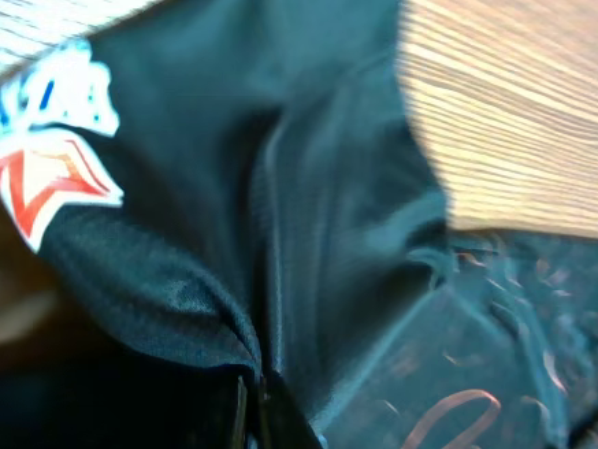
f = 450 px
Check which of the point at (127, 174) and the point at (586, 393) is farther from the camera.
Probably the point at (586, 393).
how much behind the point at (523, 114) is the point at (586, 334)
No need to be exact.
Depth difference is 14 centimeters.
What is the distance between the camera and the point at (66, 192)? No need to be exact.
Looks like 12 centimeters.
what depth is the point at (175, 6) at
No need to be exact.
13 centimeters, roughly.
